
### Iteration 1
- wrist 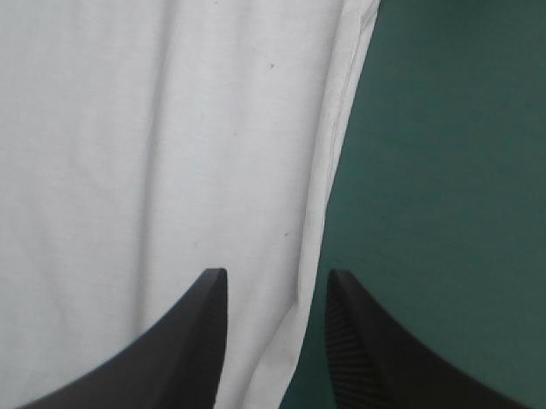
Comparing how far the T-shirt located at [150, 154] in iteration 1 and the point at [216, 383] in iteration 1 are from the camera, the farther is the T-shirt located at [150, 154] in iteration 1.
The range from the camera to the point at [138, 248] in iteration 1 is 10.3 inches.

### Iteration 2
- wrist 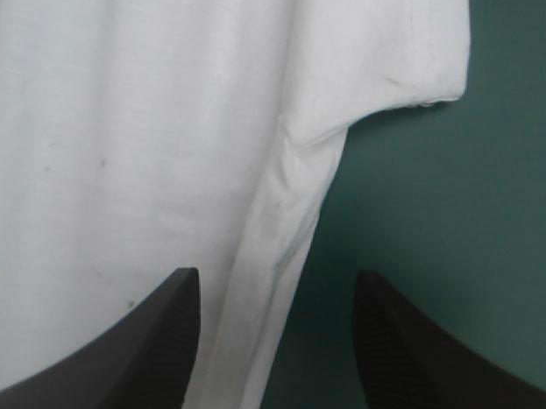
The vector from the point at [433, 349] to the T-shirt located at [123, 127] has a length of 5.8 inches.
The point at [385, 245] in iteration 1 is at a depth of 10.0 inches.
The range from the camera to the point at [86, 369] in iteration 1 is 9.7 inches.
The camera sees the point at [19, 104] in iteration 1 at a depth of 11.3 inches.
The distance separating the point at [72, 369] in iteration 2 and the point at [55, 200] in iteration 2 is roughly 5.0 inches.
